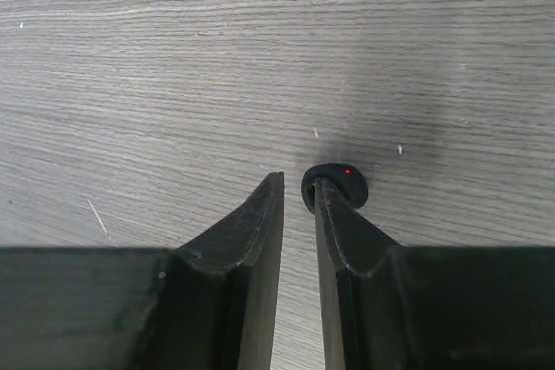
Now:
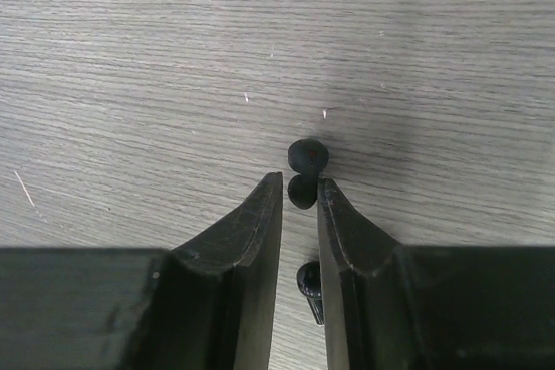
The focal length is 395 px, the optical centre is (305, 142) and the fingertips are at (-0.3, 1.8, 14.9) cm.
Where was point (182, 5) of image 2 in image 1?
[247, 41]
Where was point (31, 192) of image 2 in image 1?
[104, 219]
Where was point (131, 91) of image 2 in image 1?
[198, 125]
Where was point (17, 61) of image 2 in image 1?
[88, 97]
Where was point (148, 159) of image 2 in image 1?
[215, 192]
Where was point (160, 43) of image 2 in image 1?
[225, 79]
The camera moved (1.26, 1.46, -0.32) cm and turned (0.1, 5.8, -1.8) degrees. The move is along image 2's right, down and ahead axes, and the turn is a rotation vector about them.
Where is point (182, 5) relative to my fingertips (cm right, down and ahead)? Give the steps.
Match in image 1: (247, 41)
Lens distortion: small
Without the rotation = (247, 41) rotated by (-0.1, -5.8, 1.8) degrees = (209, 37)
Parallax in y = 37 − 5 = 32 px
Pixels from centre = 37 − 142 = -105 px
Depth = (focal length × move down − pixels from centre × move ahead) ÷ parallax = (395 × 1.46 − (-105) × (-0.32)) ÷ 32 = (576.7 − 33.6) ÷ 32 = 543.1 ÷ 32 = 17.0 cm
Right of the camera = (x − centre x) × depth ÷ focal length = (182 − 305) × 17.0 ÷ 395 = -5.3 cm
Down from the camera = (y − centre y) × depth ÷ focal length = (5 − 142) × 17.0 ÷ 395 = -5.9 cm
Offset = (right, down, depth) − fingertips = (-5.3, -5.9, 17.0) − (-0.3, 1.8, 14.9) = (-5.0, -7.7, 2.1) cm
Between the fingers? no
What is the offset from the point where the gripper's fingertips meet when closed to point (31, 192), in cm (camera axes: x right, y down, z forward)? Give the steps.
Match in image 1: (104, 219)
Lens distortion: small
Without the rotation = (104, 219) rotated by (-0.1, -5.8, 1.8) degrees = (48, 217)
Parallax in y = 217 − 192 = 25 px
Pixels from centre = 217 − 142 = 75 px
Depth = (focal length × move down − pixels from centre × move ahead) ÷ parallax = (395 × 1.46 − 75 × (-0.32)) ÷ 25 = (576.7 − (-24)) ÷ 25 = 600.7 ÷ 25 = 24.0 cm
Right of the camera ≈ -16.9 cm
Down from the camera ≈ 3.0 cm
Offset = (right, down, depth) − fingertips = (-16.9, 3.0, 24.0) − (-0.3, 1.8, 14.9) = (-16.6, 1.2, 9.1) cm
Between the fingers? no
